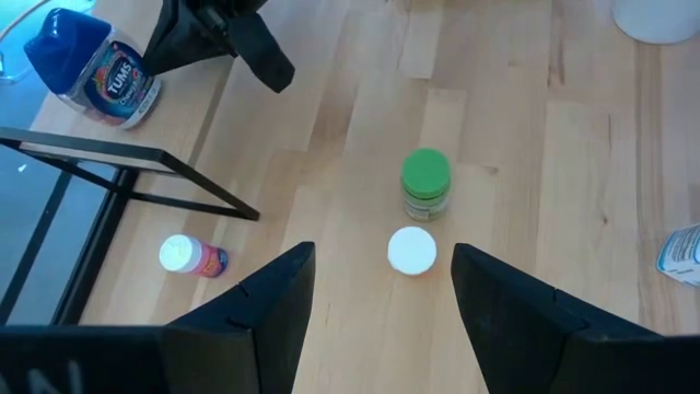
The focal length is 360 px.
[request] If the box drawn around the white cap seen at (411, 255) is expanded until it covers the blue-labelled bottle seen at (83, 56) too, which vertical edge of the box stays where it was, the left or right one?
[reply] Right
[request] Which of the two gets the larger horizontal pixel coordinate, the blue-labelled bottle seen at (83, 56) or the white cap seen at (411, 255)?
[reply] The white cap
